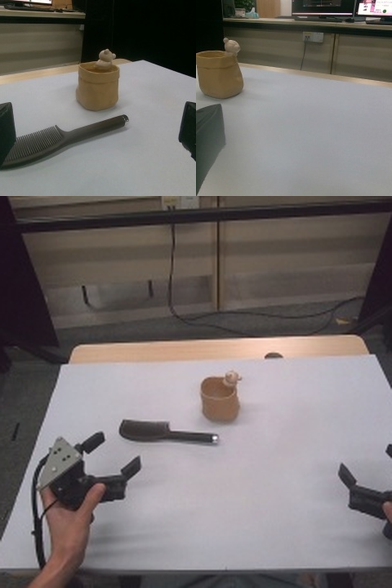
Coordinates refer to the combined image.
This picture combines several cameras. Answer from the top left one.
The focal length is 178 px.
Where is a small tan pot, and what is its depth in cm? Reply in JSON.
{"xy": [98, 86], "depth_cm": 31.2}
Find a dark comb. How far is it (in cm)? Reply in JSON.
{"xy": [68, 136], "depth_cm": 25.2}
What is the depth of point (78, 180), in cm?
20.8
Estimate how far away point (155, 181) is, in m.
0.216
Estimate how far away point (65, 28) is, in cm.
171.2
